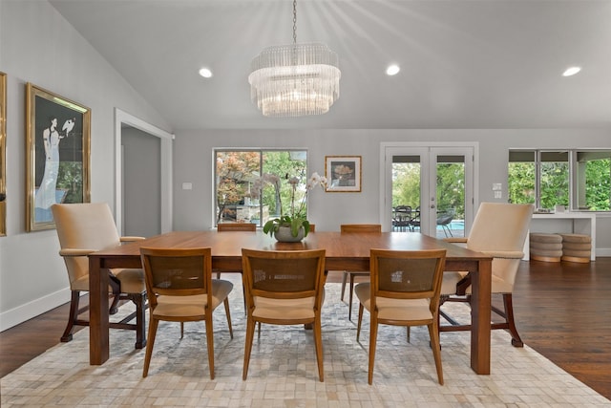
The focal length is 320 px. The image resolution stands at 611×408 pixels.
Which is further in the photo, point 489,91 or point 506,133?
point 506,133

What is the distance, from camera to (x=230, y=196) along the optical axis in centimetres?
580

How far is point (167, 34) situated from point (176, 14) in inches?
13.3

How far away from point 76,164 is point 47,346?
1910mm

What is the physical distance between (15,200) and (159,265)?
6.28 feet

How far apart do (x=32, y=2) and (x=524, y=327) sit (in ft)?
16.6

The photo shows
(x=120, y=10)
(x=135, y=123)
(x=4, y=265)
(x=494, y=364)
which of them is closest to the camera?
(x=494, y=364)

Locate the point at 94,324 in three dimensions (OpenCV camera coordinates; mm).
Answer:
(-1290, 734, 1976)

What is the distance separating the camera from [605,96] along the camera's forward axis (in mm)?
4781

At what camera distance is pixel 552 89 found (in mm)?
4656

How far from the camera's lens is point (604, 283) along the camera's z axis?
3924 millimetres

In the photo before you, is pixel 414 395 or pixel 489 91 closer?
pixel 414 395

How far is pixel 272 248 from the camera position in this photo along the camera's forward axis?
7.15 feet

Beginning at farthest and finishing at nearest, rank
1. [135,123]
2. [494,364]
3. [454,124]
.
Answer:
[454,124] → [135,123] → [494,364]

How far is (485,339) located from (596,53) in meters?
4.22

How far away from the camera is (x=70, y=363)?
2.00 m

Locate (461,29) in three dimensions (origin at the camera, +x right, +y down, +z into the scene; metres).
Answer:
(1.76, -1.97, 3.64)

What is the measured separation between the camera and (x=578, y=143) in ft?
18.7

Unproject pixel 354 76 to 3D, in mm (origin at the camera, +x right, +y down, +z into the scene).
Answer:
(679, -1754, 4473)

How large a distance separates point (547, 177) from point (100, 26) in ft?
23.4

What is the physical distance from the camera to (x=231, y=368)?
1.96 m

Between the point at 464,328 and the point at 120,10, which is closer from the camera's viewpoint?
the point at 464,328

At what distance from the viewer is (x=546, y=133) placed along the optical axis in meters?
5.67
